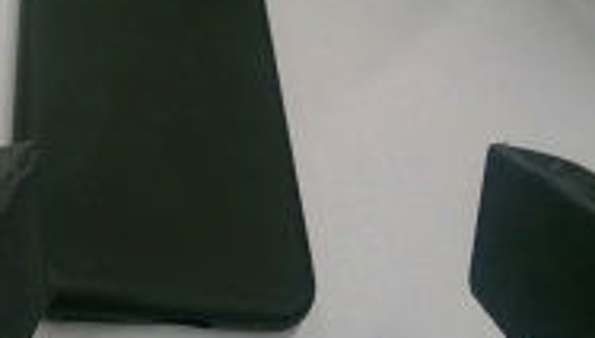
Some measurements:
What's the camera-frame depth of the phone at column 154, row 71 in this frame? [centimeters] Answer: around 18.6 cm
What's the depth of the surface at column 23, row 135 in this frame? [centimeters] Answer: around 15.7 cm
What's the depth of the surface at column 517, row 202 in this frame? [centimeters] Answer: around 10.1 cm
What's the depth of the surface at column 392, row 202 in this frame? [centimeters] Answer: around 22.5 cm
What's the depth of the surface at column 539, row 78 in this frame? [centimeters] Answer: around 31.0 cm
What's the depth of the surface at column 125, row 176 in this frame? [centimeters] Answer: around 16.5 cm
